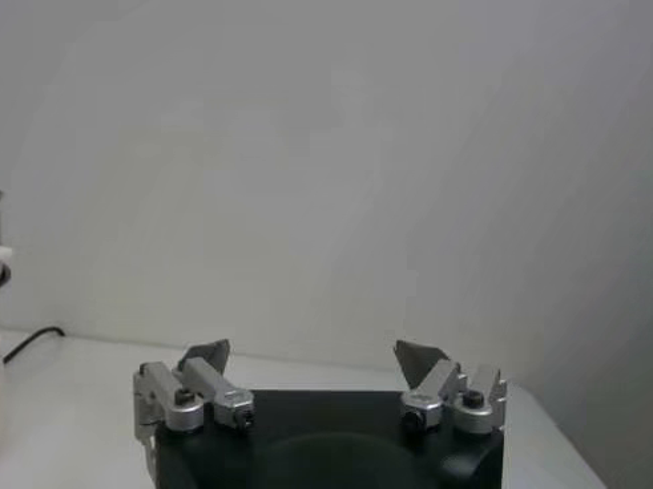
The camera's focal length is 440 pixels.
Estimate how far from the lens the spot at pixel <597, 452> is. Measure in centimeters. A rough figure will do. The camera is 60 cm from the spot at pixel <597, 452>.
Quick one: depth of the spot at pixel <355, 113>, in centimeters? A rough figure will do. Around 53 cm.
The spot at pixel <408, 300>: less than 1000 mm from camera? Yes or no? Yes.
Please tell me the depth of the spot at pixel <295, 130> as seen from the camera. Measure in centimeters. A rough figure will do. It's roughly 54 cm from the lens.
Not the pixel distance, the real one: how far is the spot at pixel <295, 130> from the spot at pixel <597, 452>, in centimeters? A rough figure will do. Just about 58 cm.
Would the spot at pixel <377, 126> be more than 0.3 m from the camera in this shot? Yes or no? Yes.
